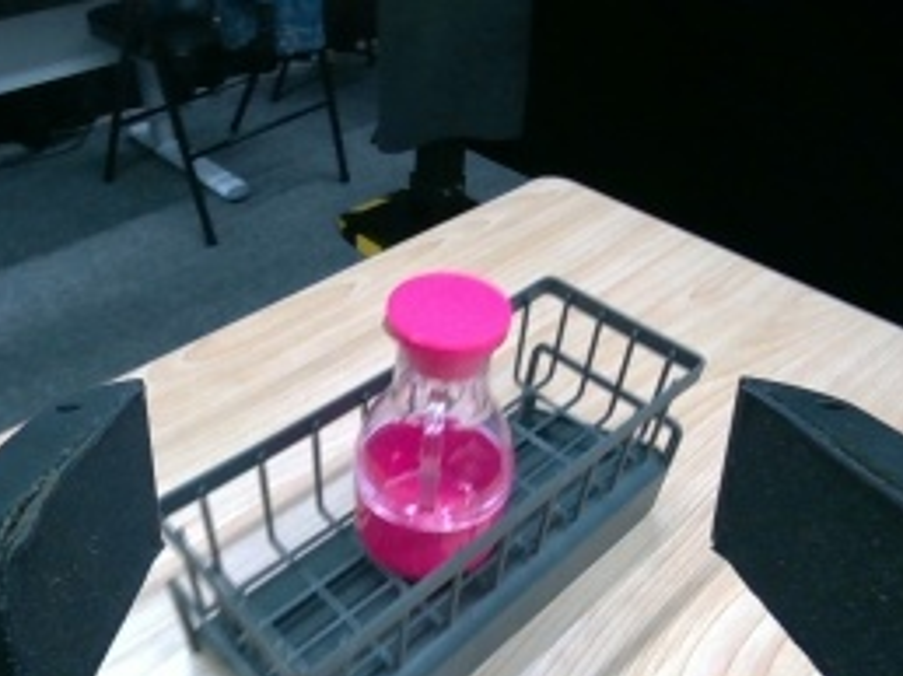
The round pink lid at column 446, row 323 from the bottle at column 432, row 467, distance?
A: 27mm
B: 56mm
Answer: B
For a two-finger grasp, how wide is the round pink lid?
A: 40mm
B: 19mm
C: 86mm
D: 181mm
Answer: A
